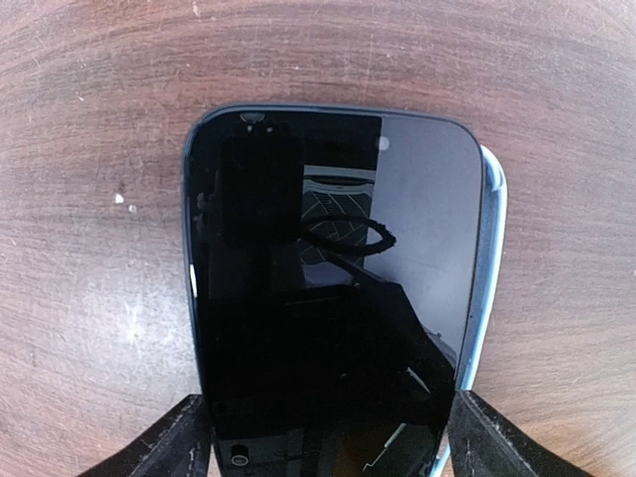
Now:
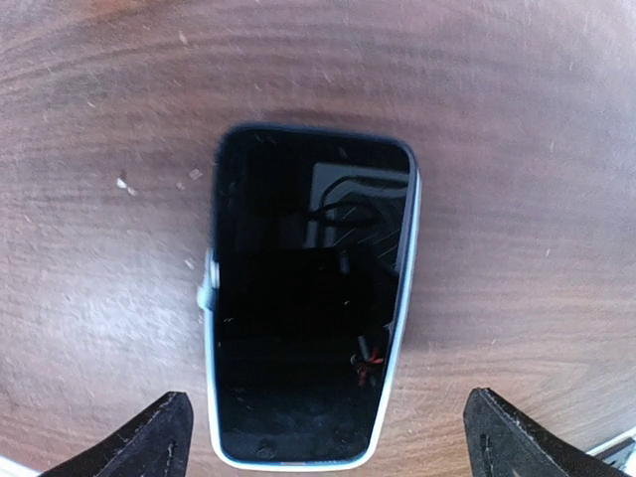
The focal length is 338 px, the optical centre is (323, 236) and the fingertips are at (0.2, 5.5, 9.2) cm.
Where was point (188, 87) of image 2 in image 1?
[203, 70]
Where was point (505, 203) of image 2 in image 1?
[597, 215]
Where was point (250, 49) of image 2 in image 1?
[284, 18]
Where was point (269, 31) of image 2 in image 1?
out of view
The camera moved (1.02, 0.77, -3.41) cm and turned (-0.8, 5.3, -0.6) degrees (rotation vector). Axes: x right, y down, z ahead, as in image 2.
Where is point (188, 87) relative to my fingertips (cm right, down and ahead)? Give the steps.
Same point in image 1: (203, 70)
Lens distortion: significant, but it mostly cancels in the depth
Corrected for the turn = (203, 70) rotated by (0.8, -5.3, 0.6) degrees = (167, 56)
Shift in y = 56 − 87 = -31 px
Pixels from centre = 56 − 236 = -180 px
Depth = (focal length × move down − pixels from centre × move ahead) ÷ shift = (338 × 0.77 − (-180) × (-3.41)) ÷ (-31) = (260.26 − 613.8) ÷ (-31) = -353.54 ÷ (-31) = 11.4 cm
Right of the camera ≈ -5.2 cm
Down from the camera ≈ -5.7 cm
Offset = (right, down, depth) − fingertips = (-5.2, -5.7, 11.4) − (0.2, 5.5, 9.2) = (-5.4, -11.2, 2.2) cm
Between the fingers? no
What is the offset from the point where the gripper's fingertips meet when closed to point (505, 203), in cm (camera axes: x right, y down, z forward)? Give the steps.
Same point in image 1: (597, 215)
Lens distortion: too large to triangulate
Estimated depth ≈ 14.4 cm
Right of the camera ≈ 8.7 cm
Down from the camera ≈ -1.6 cm
Offset = (right, down, depth) − fingertips = (8.7, -1.6, 14.4) − (0.2, 5.5, 9.2) = (8.5, -7.1, 5.2) cm
Between the fingers? no
